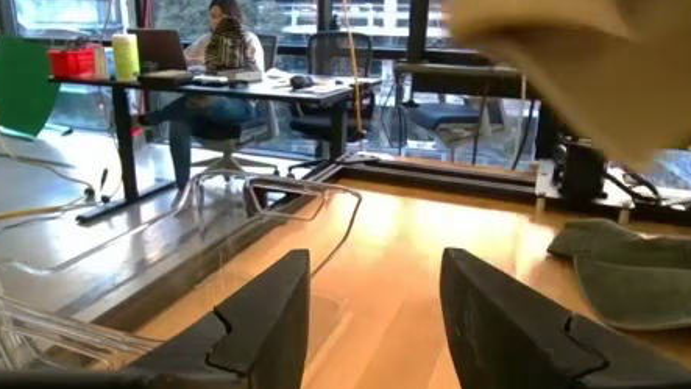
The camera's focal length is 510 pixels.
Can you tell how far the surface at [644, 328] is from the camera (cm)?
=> approximately 42.3 cm
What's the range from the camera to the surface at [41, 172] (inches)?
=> approximately 138.7 in
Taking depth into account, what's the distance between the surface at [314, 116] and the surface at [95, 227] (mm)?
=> approximately 1328 mm
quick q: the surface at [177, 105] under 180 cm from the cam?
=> no
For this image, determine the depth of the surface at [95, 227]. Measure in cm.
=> approximately 268.1 cm
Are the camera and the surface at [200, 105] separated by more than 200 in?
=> no
